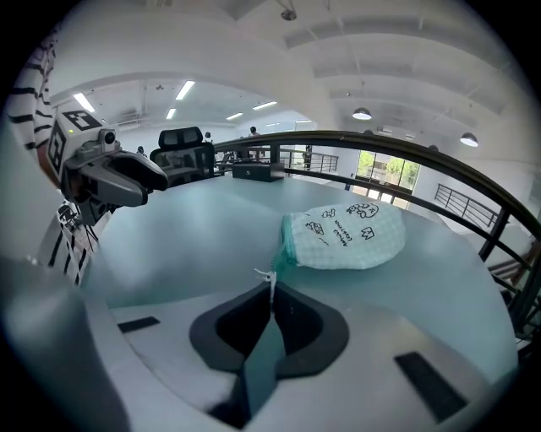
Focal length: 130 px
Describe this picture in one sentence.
A gripper holds the string of a pale drawstring bag lying on a table in a large, bright room, with another robot gripper and a person in striped clothing at the left.

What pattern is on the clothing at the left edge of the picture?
Black and white stripes

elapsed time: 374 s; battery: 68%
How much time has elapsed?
374 s

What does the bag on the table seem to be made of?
It seems to be made of soft fabric.

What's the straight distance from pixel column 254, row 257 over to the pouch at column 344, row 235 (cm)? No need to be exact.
about 13 centimetres

